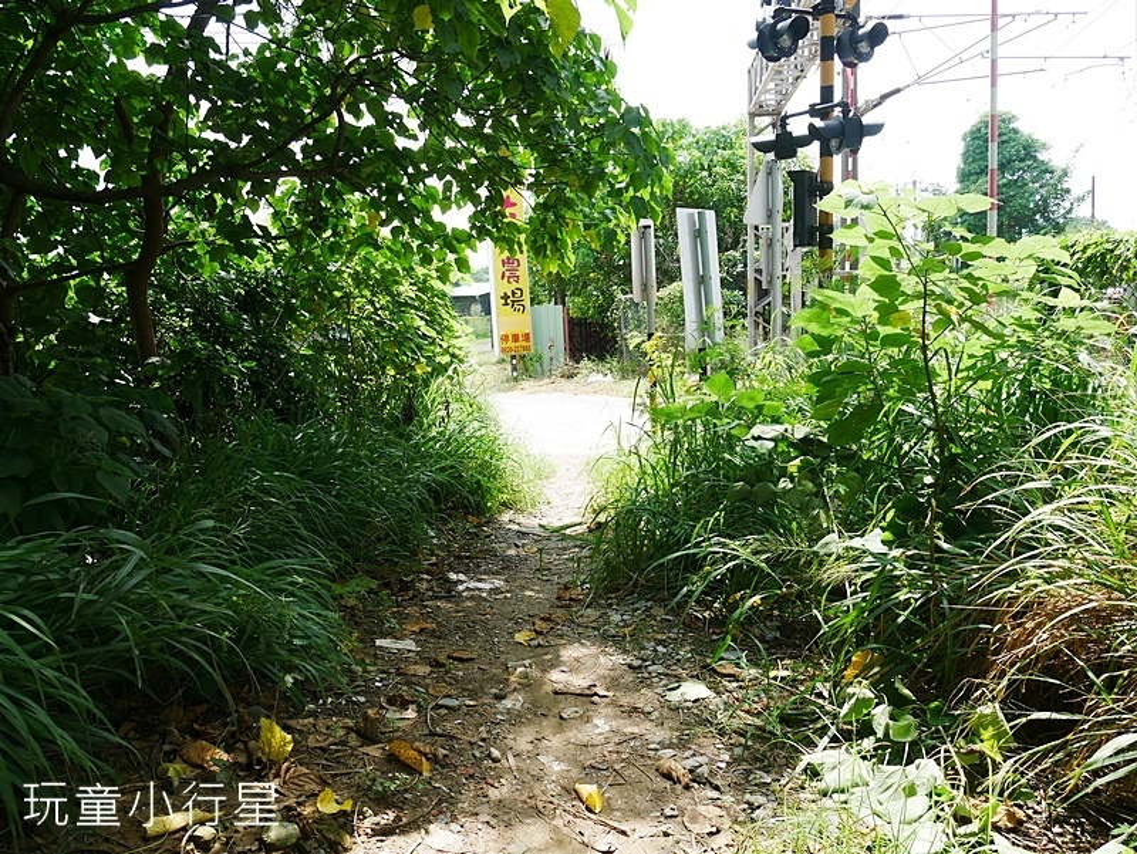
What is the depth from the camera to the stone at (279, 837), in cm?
253.6
